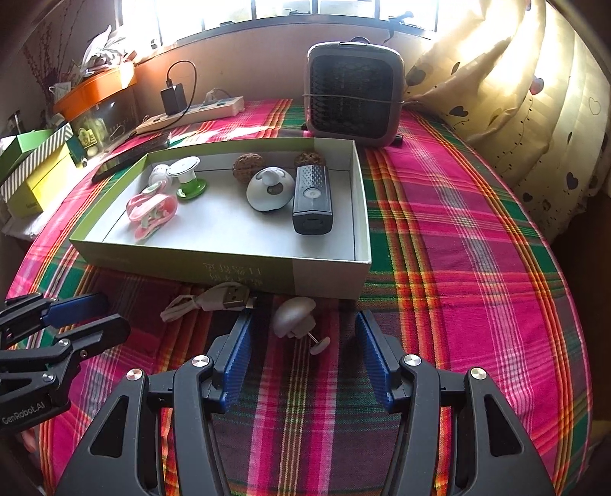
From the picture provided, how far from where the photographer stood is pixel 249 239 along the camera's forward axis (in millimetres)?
167

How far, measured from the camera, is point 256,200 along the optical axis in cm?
18.0

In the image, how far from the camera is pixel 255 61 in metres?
0.402

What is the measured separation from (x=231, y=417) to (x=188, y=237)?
0.135 meters

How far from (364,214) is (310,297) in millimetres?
58

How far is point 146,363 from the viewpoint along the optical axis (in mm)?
109

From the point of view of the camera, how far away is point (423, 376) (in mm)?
66

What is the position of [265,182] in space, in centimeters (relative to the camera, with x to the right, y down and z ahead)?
(-3.1, -5.8, 17.9)

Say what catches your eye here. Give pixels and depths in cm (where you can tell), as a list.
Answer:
- small fan heater (353, 94): 21.1 cm
- white USB cable (208, 301)
- small white mushroom-shaped knob (294, 317): 10.6 cm

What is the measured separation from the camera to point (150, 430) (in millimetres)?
47

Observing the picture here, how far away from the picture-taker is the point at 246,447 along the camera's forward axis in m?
0.084

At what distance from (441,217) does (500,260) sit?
2.67 inches

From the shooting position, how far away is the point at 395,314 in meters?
0.129

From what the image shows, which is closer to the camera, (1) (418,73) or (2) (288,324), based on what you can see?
(2) (288,324)

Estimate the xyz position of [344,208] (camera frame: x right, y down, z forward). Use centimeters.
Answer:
(3.2, -3.7, 18.4)

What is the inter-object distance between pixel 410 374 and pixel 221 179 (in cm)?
22.7

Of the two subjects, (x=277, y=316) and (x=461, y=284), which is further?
(x=461, y=284)

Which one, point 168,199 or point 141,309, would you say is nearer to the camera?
point 141,309
